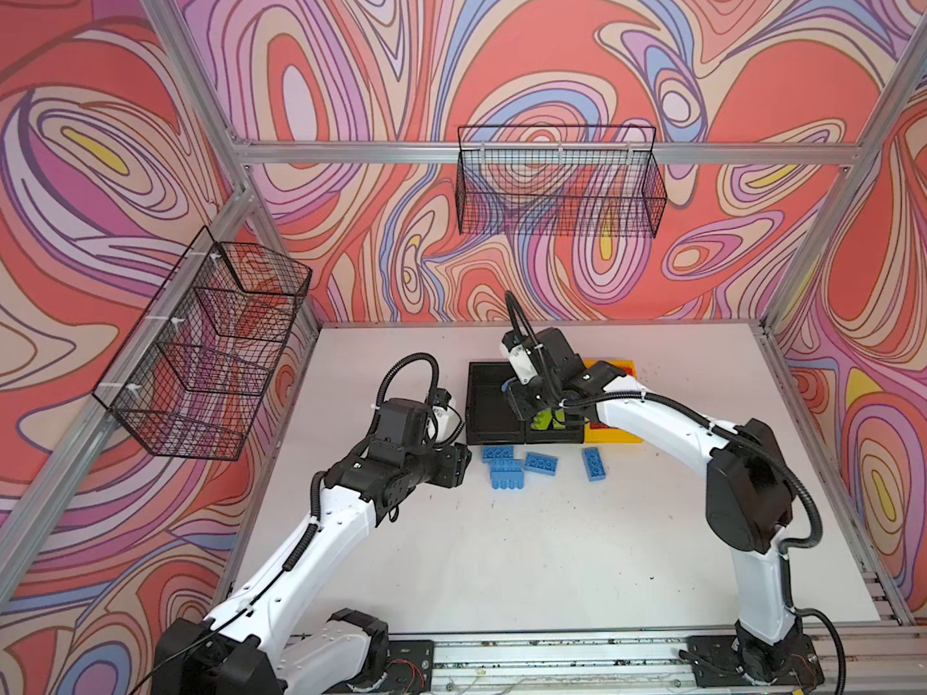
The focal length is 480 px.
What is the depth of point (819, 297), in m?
1.092
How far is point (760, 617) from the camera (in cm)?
63.0
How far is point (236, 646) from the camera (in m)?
0.406
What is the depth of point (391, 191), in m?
1.008
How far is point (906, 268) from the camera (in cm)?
83.7
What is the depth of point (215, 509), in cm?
87.3
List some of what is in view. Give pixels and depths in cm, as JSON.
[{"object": "blue lego brick", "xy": [595, 470], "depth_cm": 95.6}]
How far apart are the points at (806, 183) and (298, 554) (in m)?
1.126
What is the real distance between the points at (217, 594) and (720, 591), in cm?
89.5
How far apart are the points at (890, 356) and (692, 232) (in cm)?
46.3
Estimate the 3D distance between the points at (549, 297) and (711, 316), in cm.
44.3
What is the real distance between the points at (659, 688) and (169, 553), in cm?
79.5
